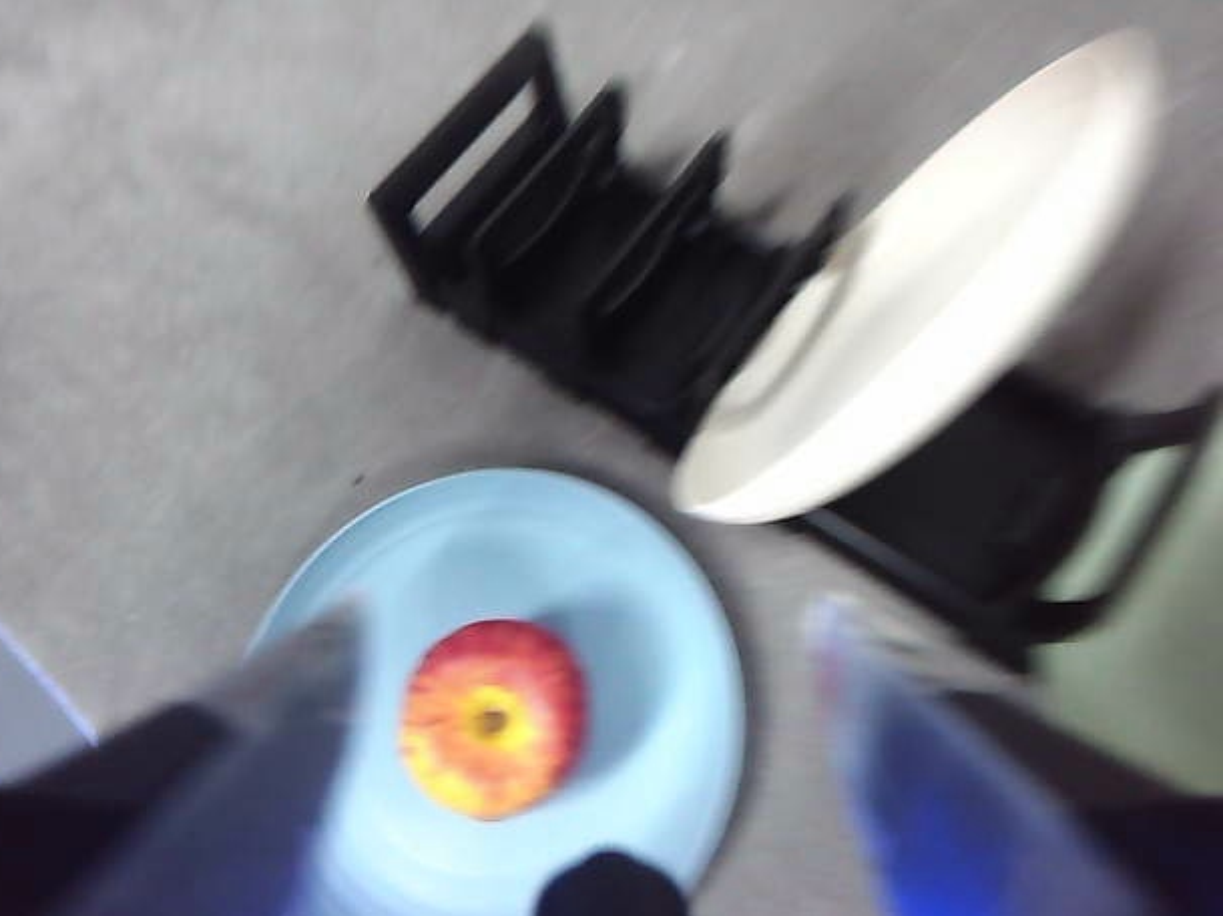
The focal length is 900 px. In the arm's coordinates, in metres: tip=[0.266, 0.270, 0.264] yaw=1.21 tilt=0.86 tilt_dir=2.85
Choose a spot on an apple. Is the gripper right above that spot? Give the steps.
Apple: pixel (491, 718)
Where the gripper would land: (638, 809)
Offset right in the picture ≈ -0.048 m
Offset up in the picture ≈ 0.022 m
Picture right, in the arm's axes = (cos(yaw), sin(yaw)) = (cos(1.21), sin(1.21)) = (0.353, 0.936)
Picture up, in the arm's axes = (-sin(yaw), cos(yaw)) = (-0.936, 0.353)
Move = offset right × picture right + offset up × picture up = -0.048 × (0.353, 0.936) + 0.022 × (-0.936, 0.353) = (-0.038, -0.037) m
New position = tip + move = (0.266, 0.270) + (-0.038, -0.037) = (0.228, 0.233) m
Distance to move = √((-0.038)² + (-0.037)²) = 0.053 m
Lined up (within 0.02 m)? 0.053 ≥ 0.02, so no
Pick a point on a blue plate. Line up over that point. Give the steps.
Blue plate: pixel (651, 629)
Where the gripper would land: (638, 809)
Offset right in the picture ≈ 0.007 m
Offset up in the picture ≈ 0.069 m
Picture right, in the arm's axes = (cos(yaw), sin(yaw)) = (cos(1.21), sin(1.21)) = (0.353, 0.936)
Picture up, in the arm's axes = (-sin(yaw), cos(yaw)) = (-0.936, 0.353)
Move = offset right × picture right + offset up × picture up = 0.007 × (0.353, 0.936) + 0.069 × (-0.936, 0.353) = (-0.062, 0.031) m
New position = tip + move = (0.266, 0.270) + (-0.062, 0.031) = (0.204, 0.301) m
Distance to move = √((-0.062)² + 0.031²) = 0.069 m
Lined up already (within 0.02 m)? 0.069 ≥ 0.02, so no
